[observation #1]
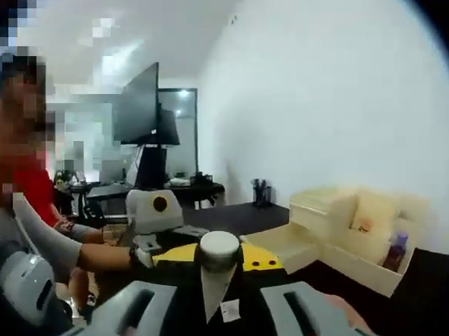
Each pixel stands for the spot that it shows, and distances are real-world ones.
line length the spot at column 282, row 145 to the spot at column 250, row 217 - 14 inches
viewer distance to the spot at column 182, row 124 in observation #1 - 102 inches
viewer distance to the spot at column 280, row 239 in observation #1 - 15 inches
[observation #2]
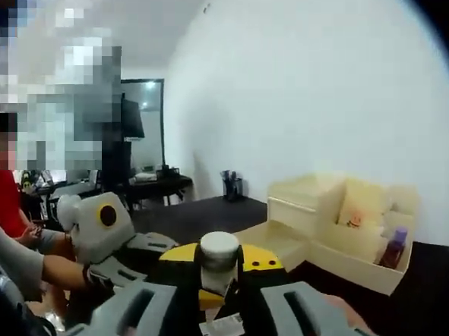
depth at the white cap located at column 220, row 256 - 4 inches
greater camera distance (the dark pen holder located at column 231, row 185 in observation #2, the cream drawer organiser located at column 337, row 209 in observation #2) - the dark pen holder
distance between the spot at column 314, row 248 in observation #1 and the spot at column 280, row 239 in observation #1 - 5 inches
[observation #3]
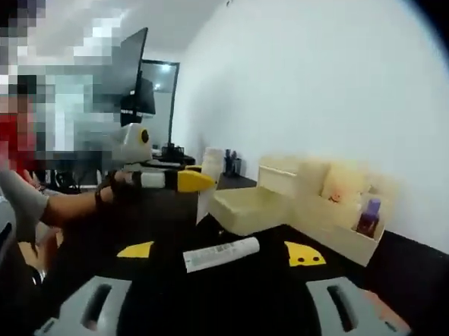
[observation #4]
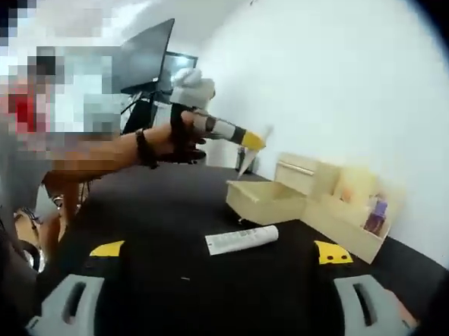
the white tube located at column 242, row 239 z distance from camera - 9 inches
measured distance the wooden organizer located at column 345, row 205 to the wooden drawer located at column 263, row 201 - 8 inches
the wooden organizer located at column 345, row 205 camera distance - 11 inches
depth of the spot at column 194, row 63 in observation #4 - 91 inches
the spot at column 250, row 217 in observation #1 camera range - 25 inches
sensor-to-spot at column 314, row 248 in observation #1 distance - 11 inches
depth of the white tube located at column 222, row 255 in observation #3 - 8 inches
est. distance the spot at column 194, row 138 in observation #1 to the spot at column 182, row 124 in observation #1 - 12 inches
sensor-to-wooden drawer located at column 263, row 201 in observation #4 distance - 11 inches
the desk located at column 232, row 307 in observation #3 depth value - 5 inches
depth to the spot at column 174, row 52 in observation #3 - 83 inches
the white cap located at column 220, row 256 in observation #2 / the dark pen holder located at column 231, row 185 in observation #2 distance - 26 inches
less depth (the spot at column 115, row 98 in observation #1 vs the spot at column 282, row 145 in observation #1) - the spot at column 282, row 145 in observation #1
